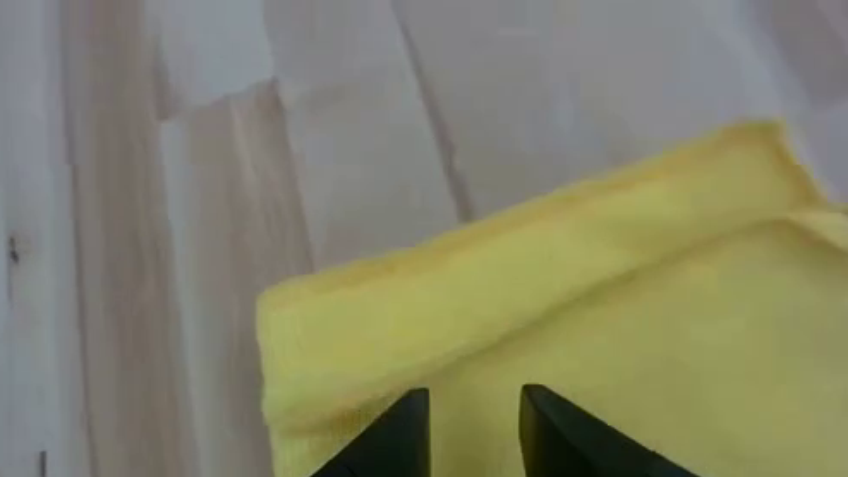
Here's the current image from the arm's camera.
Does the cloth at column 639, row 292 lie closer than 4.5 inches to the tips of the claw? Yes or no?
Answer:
yes
